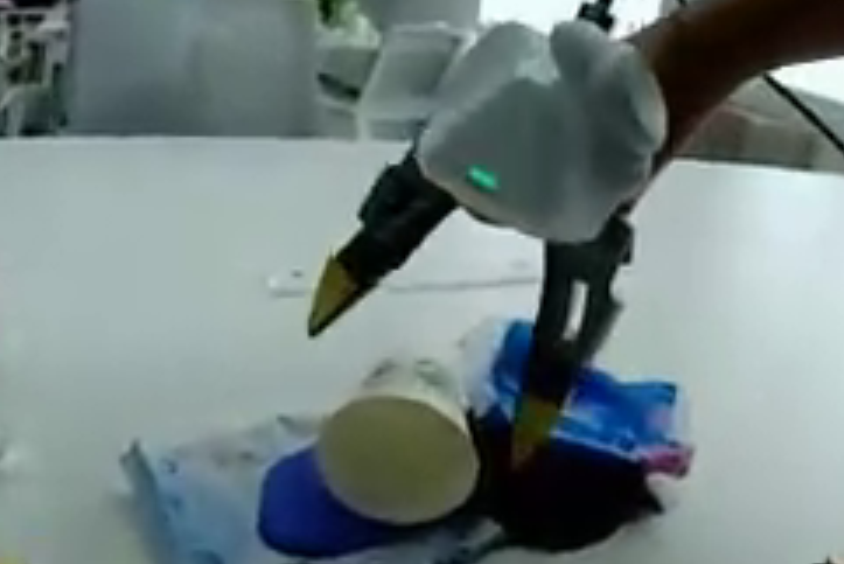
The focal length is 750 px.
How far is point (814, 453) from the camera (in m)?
0.454
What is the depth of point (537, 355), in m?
0.320
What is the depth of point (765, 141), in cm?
240.4
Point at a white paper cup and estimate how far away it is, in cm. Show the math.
Position in the image: (397, 460)
Edges: (321, 461), (468, 427)
Apparent size = √((468 - 321)² + (461 - 427)²) = 151 px
Actual size ≈ 7.0 cm
Depth = focal length × actual size / apparent size = 750 × 7.0 / 151 = 34.8 cm
